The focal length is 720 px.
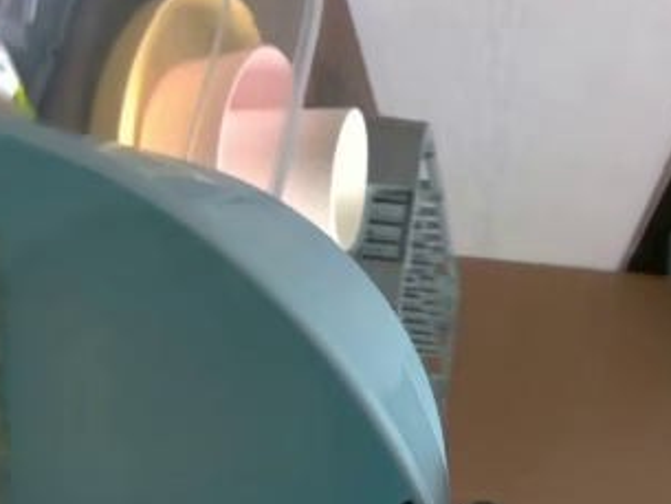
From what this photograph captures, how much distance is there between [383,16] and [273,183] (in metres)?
0.378

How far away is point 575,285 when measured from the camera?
117.5cm

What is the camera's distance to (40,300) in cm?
14.0

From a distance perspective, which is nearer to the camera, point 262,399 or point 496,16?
point 262,399

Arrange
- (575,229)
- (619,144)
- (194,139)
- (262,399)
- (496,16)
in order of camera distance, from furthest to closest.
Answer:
1. (575,229)
2. (619,144)
3. (496,16)
4. (194,139)
5. (262,399)

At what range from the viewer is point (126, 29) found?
1.081ft

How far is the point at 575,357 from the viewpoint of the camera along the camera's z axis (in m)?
1.131

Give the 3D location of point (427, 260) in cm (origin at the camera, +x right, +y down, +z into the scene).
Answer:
(11.2, 1.1, 84.5)

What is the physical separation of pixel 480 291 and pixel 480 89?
19.91 inches

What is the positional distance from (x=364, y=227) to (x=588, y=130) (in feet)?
1.224

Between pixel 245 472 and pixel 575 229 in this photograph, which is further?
pixel 575 229

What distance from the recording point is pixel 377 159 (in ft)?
1.917

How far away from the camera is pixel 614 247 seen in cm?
109.0

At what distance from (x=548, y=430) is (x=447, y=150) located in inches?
19.75

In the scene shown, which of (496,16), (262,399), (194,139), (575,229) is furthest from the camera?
(575,229)

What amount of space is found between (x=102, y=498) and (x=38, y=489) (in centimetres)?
1.3

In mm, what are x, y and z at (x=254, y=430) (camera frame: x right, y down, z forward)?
(-15, 33, 135)

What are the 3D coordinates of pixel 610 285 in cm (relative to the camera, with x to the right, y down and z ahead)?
(46.9, 5.6, 116.6)

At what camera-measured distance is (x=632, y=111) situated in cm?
74.9

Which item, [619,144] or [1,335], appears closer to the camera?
[1,335]

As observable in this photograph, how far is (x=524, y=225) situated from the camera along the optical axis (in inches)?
41.75

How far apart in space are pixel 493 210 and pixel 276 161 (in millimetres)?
711

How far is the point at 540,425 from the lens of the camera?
43.25 inches
